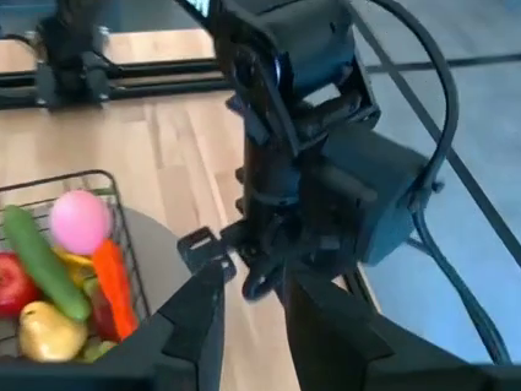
If a vertical line through the gripper splits the frame and I delete the piece holding the smooth green cucumber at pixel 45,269, is it the right or left piece that gets deleted? left
Which way should the smooth green cucumber slide to get farther from the centre of the photo, right or left? left
After exchanging the two side halves of this picture, would the left half contain the red tomato at pixel 10,284? no
Suppose someone pokes the red tomato at pixel 10,284 so it slides right in the picture; does it go away from the centre or toward the centre of the frame? toward the centre
